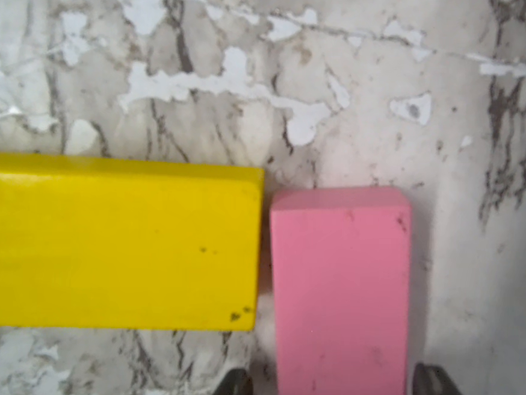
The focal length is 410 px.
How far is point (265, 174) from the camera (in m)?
0.093
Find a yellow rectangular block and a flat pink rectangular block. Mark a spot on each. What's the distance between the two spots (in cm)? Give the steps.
Yellow rectangular block: pixel (92, 238), depth: about 7.6 cm
Flat pink rectangular block: pixel (341, 306), depth: about 8.4 cm
Offset in the image plane: about 4.9 cm
Depth offset = 8.4 - 7.6 = 0.8 cm
Distance = sqrt(offset in the image plane^2 + depth offset^2) = sqrt(4.9^2 + 0.8^2) = 5.0 cm
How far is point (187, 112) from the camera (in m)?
0.089
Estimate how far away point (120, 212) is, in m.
0.076
